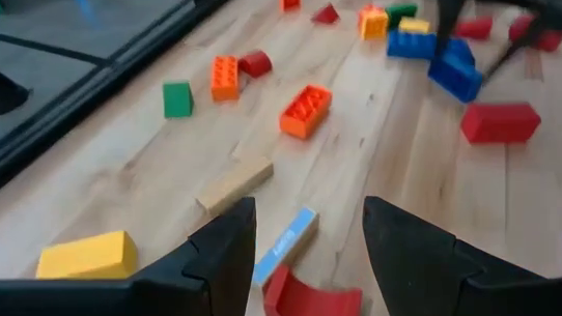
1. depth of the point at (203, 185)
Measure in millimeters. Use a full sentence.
The z-distance from the camera to the point at (203, 185) is 322 mm.
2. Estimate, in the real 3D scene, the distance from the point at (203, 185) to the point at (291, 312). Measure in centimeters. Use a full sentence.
A string stretched from the point at (203, 185) to the point at (291, 312) would measure 14.6 cm.
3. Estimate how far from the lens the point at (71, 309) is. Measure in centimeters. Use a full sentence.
Along the camera's viewing axis, the point at (71, 309) is 3.6 cm out.
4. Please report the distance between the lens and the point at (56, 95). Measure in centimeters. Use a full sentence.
Measured from the camera, the point at (56, 95) is 191.4 cm away.
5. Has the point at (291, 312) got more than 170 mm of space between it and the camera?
Yes.
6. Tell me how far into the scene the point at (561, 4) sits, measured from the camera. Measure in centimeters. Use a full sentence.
From the viewpoint of this photo, the point at (561, 4) is 25.6 cm away.
